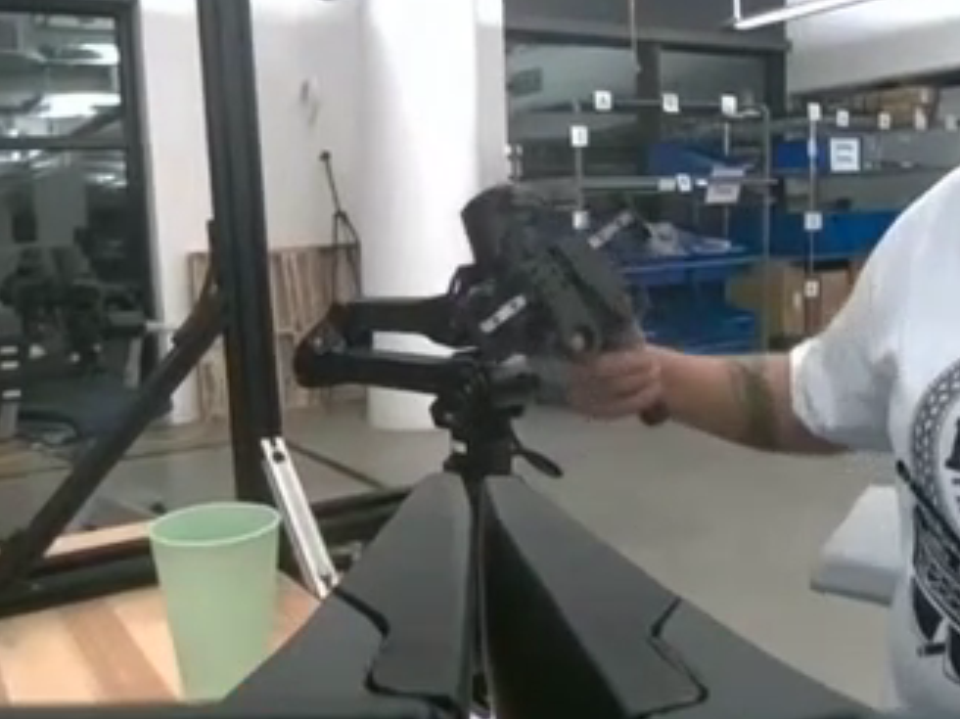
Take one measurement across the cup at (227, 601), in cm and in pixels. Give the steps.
True size ≈ 6.4 cm
Opposite edges: (165, 601), (274, 601)
Size in the image = 274 − 165 = 109 px
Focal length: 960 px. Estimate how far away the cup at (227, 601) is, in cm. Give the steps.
Depth = focal length × true size ÷ size in the image = 960 × 6.4 ÷ 109 = 56.4 cm
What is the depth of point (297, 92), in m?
4.597
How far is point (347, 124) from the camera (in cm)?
469.4
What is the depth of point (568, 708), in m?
0.068
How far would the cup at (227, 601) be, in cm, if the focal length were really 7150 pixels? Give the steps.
Depth = focal length × true size ÷ size in the image = 7150 × 6.4 ÷ 109 = 419.8 cm
